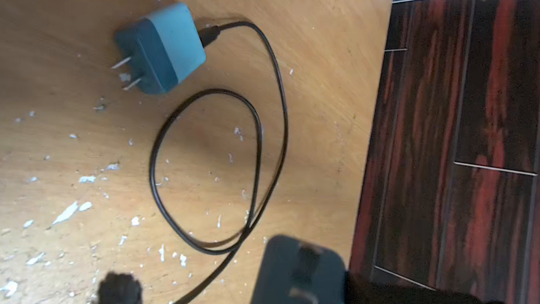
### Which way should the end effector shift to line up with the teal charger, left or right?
left

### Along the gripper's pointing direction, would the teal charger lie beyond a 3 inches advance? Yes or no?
Yes

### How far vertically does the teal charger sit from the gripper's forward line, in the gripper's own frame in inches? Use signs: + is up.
2.0

